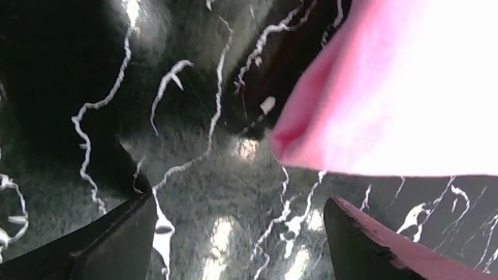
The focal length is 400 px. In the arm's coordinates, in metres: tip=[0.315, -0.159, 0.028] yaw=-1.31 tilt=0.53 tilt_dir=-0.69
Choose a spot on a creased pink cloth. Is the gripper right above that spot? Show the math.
Creased pink cloth: at (444, 78)
Going straight down, the gripper lands at: (221, 181)
Offset right in the image ≈ 0.077 m
Offset up in the image ≈ 0.043 m
Image right, in the arm's axes = (cos(yaw), sin(yaw)) = (cos(-1.31), sin(-1.31)) = (0.258, -0.966)
Image up, in the arm's axes = (-sin(yaw), cos(yaw)) = (0.966, 0.258)
Move = offset right × image right + offset up × image up = 0.077 × (0.258, -0.966) + 0.043 × (0.966, 0.258) = (0.061, -0.063) m
Goal = tip + move = (0.315, -0.159) + (0.061, -0.063) = (0.376, -0.222) m
Distance to move = √(0.061² + (-0.063)²) = 0.088 m
Lined up (within 0.02 m)? 0.088 ≥ 0.02, so no
